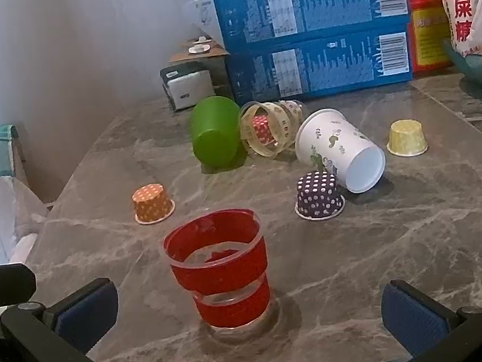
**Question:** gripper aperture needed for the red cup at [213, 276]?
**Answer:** Width-wise, the red cup at [213, 276] comes in at 6.1 cm.

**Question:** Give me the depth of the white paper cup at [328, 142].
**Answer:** From the viewpoint of this photo, the white paper cup at [328, 142] is 41.0 cm away.

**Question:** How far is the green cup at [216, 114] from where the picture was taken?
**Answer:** The green cup at [216, 114] has a depth from the camera of 53.3 cm.

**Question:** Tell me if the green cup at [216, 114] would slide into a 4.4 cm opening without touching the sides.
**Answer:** No

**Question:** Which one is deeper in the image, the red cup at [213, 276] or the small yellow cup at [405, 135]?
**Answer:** Of the small yellow cup at [405, 135] and the red cup at [213, 276], the more distant from the viewpoint is the small yellow cup.

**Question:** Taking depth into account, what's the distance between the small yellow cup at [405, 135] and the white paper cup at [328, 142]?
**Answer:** The direct distance between the small yellow cup at [405, 135] and the white paper cup at [328, 142] works out to 10.5 cm.

